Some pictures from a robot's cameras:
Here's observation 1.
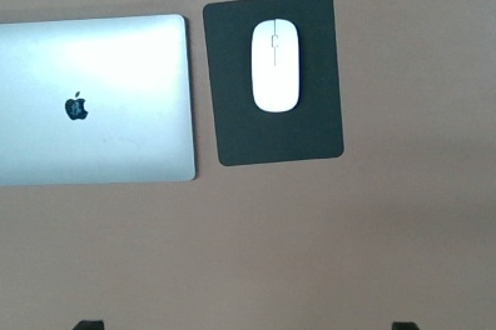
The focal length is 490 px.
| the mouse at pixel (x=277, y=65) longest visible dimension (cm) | 11.4 |
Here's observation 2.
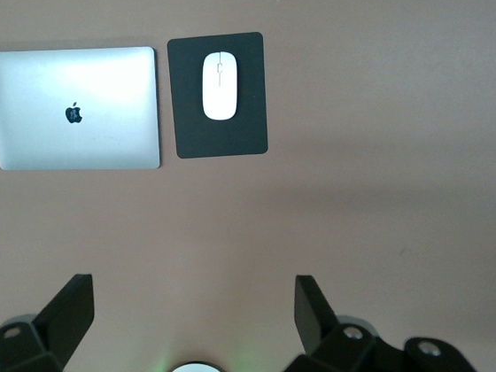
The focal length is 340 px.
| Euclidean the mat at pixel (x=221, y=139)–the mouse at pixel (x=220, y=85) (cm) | 9.5 |
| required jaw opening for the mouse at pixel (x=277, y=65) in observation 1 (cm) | 5.9 |
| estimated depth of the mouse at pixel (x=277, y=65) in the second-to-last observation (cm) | 60.3 |
